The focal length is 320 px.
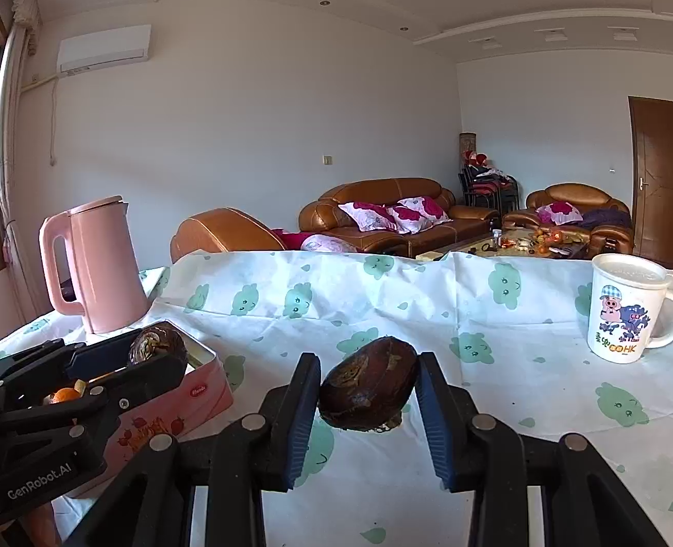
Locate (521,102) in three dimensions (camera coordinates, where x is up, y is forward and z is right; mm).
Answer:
(2402, 3363, 2489)

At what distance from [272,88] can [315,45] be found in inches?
29.71

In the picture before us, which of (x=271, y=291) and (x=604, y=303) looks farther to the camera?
(x=271, y=291)

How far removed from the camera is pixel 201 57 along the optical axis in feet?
6.748

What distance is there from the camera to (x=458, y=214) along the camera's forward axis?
332.2 centimetres

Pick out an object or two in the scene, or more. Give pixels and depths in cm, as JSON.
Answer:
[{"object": "pink tin", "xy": [190, 399], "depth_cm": 22.8}, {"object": "pink kettle", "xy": [98, 265], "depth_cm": 41.3}, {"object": "white cloth", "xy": [541, 379], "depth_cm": 23.3}, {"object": "mug", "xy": [624, 314], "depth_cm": 20.5}]

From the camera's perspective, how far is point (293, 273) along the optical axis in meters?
0.475

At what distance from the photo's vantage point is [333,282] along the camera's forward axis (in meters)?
0.446

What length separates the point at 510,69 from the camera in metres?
3.300

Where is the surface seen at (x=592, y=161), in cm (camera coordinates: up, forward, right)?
(145.1, 280.7, 315.1)

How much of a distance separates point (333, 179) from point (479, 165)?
2.182 metres

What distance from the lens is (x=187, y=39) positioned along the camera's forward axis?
6.318ft

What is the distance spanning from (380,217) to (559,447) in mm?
2600

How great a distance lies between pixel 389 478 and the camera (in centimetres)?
17.1

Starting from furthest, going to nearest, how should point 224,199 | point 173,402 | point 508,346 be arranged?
point 224,199 → point 508,346 → point 173,402

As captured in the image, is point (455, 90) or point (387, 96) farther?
point (455, 90)

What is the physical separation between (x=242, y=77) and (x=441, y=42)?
9.000 ft

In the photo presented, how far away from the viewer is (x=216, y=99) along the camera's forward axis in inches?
88.30
